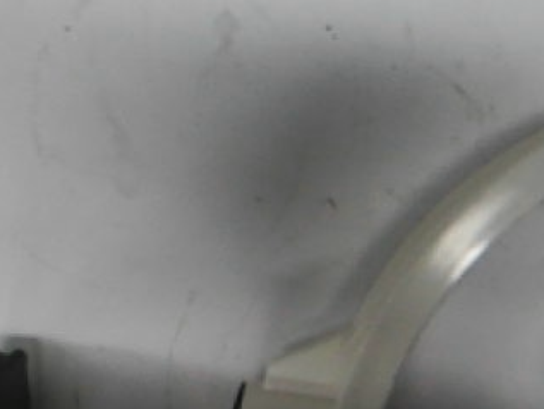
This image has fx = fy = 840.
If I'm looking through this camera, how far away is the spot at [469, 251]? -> About 10.7cm.
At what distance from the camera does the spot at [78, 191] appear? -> About 12.6cm.
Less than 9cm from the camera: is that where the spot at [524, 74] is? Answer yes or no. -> No.
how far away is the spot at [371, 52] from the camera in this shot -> About 12.3cm.
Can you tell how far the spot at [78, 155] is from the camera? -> About 12.6cm.
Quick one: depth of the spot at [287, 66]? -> About 12.3cm.
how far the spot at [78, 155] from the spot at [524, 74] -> About 6.6cm.
